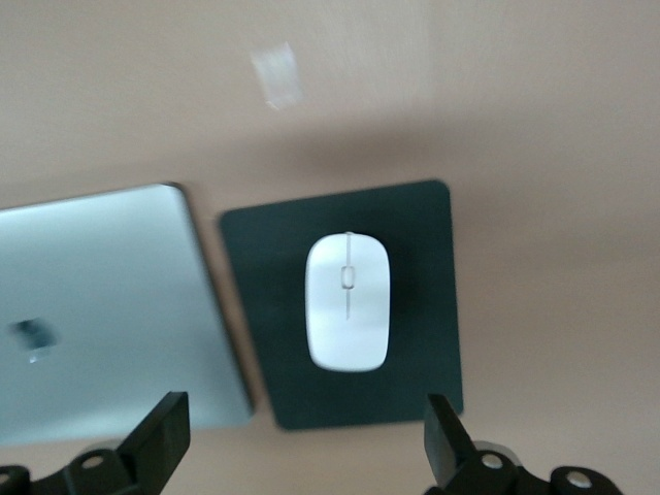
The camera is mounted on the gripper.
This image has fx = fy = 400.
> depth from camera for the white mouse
11.1 inches
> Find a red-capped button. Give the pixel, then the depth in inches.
no red-capped button visible
